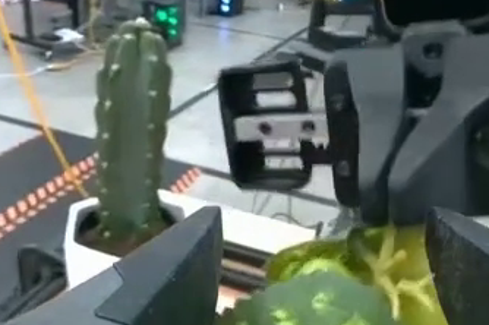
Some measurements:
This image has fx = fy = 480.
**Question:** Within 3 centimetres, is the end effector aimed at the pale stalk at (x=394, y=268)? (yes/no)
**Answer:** yes

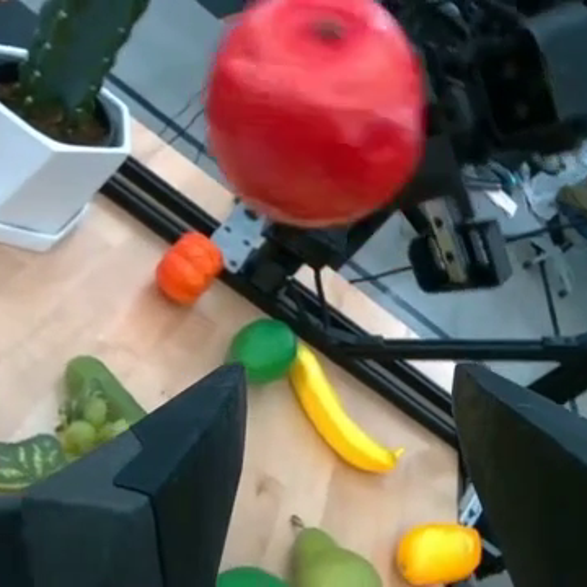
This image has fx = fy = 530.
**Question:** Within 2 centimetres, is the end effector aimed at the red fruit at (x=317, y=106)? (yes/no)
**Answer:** no

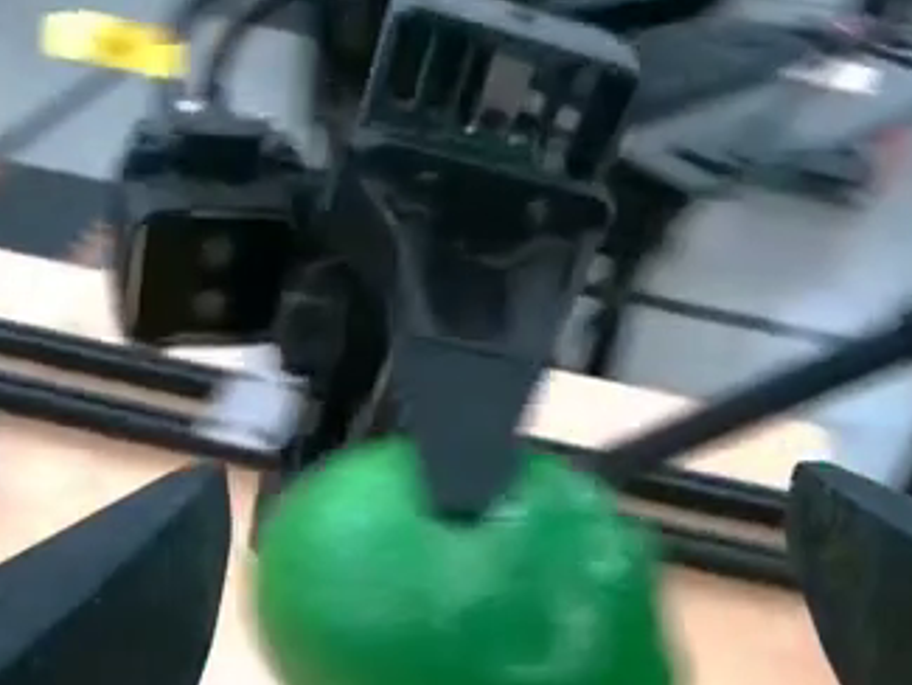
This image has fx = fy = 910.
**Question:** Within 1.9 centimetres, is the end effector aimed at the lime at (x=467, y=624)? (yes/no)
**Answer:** no

